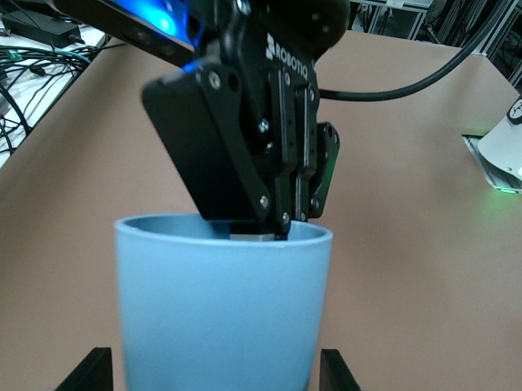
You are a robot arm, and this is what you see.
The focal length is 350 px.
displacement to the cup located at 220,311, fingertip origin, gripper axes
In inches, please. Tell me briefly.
The cup located at 220,311 is 0.1 inches right, 1.3 inches up and 1.4 inches back.
